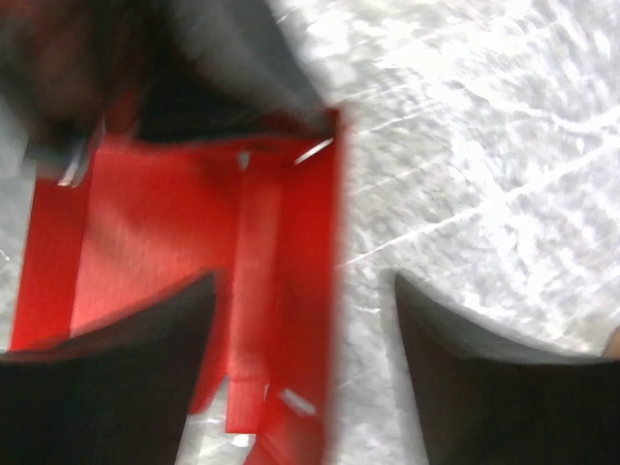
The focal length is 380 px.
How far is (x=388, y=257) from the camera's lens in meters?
0.25

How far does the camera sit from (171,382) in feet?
0.33

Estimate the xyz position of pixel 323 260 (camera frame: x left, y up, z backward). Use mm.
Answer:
(-3, -13, -166)

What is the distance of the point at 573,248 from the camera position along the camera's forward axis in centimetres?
28.5

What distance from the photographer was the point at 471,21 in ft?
0.83

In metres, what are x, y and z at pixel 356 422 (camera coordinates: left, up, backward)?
(-0.027, -0.130, -0.256)

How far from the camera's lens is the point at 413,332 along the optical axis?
0.11m

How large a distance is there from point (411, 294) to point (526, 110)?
21.9 cm

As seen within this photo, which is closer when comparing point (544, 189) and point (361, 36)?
point (361, 36)

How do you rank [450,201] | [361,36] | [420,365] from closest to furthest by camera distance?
1. [420,365]
2. [361,36]
3. [450,201]

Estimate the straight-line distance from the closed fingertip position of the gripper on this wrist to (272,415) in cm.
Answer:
9.5

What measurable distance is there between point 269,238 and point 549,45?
0.788ft

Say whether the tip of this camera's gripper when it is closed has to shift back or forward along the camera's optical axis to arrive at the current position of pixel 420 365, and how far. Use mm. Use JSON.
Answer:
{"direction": "back", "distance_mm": 43}

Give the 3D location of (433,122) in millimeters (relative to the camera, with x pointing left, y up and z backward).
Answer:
(-77, 72, -252)

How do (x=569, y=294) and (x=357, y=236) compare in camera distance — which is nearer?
(x=357, y=236)

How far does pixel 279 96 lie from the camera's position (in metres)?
0.12

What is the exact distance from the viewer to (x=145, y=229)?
217 mm

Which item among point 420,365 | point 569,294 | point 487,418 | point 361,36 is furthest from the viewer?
point 569,294

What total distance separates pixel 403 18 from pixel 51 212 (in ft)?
0.78

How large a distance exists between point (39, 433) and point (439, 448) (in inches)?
3.19

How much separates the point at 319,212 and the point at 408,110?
0.12 m

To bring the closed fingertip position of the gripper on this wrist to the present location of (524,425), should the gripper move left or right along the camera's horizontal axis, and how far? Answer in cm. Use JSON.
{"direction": "right", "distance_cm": 3.7}

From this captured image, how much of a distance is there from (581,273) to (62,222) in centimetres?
35.2

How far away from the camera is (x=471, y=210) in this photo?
263 millimetres

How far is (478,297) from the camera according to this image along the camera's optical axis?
269mm

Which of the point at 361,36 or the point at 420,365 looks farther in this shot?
the point at 361,36

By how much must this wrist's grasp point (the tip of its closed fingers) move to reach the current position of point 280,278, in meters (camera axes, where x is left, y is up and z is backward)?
(0.015, -0.008, -0.062)
